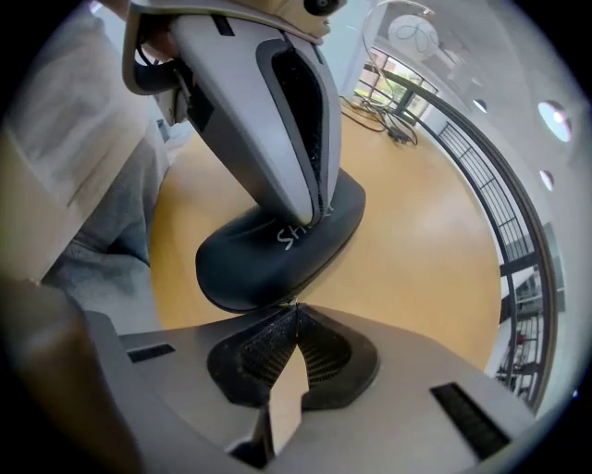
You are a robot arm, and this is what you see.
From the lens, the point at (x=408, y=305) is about 5 in away.
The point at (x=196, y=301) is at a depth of 4 in.
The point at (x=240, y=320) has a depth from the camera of 3 in.
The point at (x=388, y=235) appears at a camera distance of 6 in.
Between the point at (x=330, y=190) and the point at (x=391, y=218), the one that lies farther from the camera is the point at (x=391, y=218).
